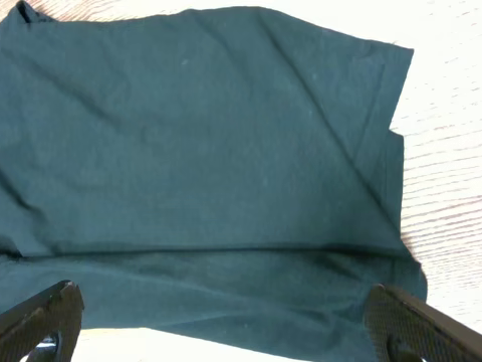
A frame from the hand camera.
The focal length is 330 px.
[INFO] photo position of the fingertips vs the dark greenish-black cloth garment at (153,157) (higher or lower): lower
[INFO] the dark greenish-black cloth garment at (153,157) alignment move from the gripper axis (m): 0.073 left, then 0.046 down
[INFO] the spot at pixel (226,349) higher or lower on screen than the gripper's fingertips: lower
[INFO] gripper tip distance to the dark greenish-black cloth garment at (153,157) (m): 0.254
